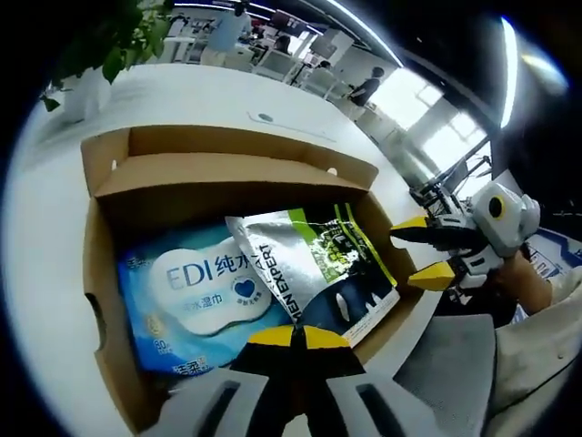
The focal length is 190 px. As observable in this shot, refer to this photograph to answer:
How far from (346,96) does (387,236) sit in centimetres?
368.1

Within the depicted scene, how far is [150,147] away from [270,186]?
18.3 centimetres

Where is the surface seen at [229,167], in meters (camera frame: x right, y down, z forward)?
(-0.069, -0.068, 0.171)

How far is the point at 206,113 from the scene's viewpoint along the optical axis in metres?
0.312

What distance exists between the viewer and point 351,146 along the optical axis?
0.622 meters

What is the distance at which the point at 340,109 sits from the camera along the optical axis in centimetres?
297.7

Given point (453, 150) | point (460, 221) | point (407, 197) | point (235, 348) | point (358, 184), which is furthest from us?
point (453, 150)

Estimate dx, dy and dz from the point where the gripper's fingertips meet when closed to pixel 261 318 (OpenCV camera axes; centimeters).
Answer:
(-2.7, 1.2, 1.4)

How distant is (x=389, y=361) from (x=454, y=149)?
15.431ft

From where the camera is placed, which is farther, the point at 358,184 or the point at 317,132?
the point at 317,132

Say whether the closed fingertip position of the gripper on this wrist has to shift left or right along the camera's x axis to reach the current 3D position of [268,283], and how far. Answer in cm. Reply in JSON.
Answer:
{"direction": "left", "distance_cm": 1.9}

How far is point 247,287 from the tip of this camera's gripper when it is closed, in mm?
44

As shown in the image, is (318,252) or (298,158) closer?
(318,252)

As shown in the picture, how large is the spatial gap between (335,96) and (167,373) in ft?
12.824

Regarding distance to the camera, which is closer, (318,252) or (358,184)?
(318,252)

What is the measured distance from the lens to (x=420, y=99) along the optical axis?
302.0 centimetres

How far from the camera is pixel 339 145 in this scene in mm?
556

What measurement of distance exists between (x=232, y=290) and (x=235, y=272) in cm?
1.5

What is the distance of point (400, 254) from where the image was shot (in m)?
0.218

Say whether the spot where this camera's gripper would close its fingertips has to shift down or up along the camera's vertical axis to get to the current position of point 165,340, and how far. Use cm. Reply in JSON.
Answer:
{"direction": "down", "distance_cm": 2.4}

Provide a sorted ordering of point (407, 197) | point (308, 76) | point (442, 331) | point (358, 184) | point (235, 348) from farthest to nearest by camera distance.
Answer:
point (308, 76) → point (407, 197) → point (442, 331) → point (358, 184) → point (235, 348)

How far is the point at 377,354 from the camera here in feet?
0.715

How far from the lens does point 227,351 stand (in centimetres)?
11.8

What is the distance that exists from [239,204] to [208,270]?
6.0 cm

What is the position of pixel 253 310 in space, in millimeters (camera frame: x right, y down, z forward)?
(-36, 56, 136)

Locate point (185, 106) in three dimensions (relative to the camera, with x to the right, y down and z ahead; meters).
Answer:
(-0.251, -0.287, 0.292)

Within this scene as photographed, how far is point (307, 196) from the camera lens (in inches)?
7.49
